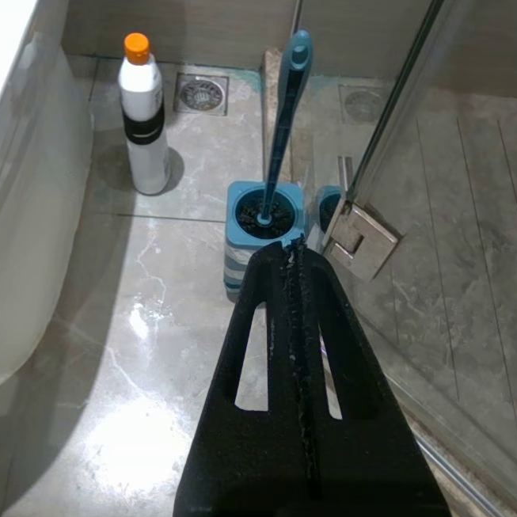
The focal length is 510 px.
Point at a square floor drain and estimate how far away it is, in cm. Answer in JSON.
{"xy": [201, 89], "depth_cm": 94.2}
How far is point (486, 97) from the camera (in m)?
0.33
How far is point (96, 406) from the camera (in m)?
0.69
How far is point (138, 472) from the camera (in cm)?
65.9
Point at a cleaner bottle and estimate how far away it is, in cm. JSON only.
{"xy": [142, 97], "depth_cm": 65.9}
